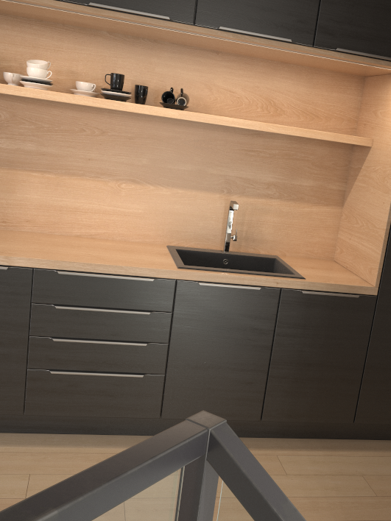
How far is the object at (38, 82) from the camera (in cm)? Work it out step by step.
Opposite edges: (20, 81), (52, 84)
Real span ≈ 14.9 cm
Apparent span = √((52 - 20)² + (84 - 81)²) = 32 px
Focal length ≈ 650 px
Depth = focal length × real span / apparent span = 650 × 14.9 / 32 = 302.7 cm
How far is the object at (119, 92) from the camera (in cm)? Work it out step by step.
Opposite edges: (101, 90), (131, 92)
Real span ≈ 14.5 cm
Apparent span = √((131 - 101)² + (92 - 90)²) = 30 px
Depth = focal length × real span / apparent span = 650 × 14.5 / 30 = 314.2 cm
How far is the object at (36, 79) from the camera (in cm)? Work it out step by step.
Opposite edges: (20, 77), (52, 82)
Real span ≈ 14.8 cm
Apparent span = √((52 - 20)² + (82 - 77)²) = 32 px
Depth = focal length × real span / apparent span = 650 × 14.8 / 32 = 300.6 cm
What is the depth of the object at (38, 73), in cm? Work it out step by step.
Opposite edges: (26, 70), (51, 73)
Real span ≈ 11.4 cm
Apparent span = √((51 - 26)² + (73 - 70)²) = 25 px
Depth = focal length × real span / apparent span = 650 × 11.4 / 25 = 296.4 cm
